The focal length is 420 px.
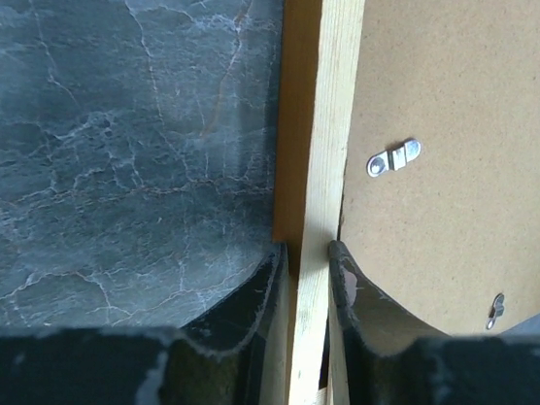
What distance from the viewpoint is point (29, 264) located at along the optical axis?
0.121m

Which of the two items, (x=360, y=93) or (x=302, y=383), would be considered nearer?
(x=360, y=93)

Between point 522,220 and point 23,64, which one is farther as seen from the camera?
point 522,220

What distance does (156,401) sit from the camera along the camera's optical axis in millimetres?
32

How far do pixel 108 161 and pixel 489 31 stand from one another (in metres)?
0.149

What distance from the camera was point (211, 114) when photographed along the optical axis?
0.418 ft

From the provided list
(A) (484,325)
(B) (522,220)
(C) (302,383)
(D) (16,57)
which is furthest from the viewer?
(A) (484,325)

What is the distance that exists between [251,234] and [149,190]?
4.1 cm

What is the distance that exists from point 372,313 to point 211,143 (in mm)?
74

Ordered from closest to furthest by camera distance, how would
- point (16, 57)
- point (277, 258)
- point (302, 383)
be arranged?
point (16, 57), point (277, 258), point (302, 383)

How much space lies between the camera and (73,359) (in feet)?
0.113

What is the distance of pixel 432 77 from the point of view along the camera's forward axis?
153 millimetres

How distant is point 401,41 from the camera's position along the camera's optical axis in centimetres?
14.0

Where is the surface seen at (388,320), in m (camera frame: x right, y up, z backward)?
(0.023, -0.023, -0.078)

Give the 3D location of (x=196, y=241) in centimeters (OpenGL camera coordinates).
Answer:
(-2.4, -1.3, -14.3)

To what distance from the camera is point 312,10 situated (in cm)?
11.2

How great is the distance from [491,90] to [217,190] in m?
0.126

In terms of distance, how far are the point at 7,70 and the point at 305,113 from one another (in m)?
0.073

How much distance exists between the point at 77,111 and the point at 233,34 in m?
0.047

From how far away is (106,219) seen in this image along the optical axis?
12.6 centimetres

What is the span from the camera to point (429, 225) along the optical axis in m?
0.186

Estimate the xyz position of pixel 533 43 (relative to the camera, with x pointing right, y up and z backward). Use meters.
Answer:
(0.117, 0.071, -0.174)
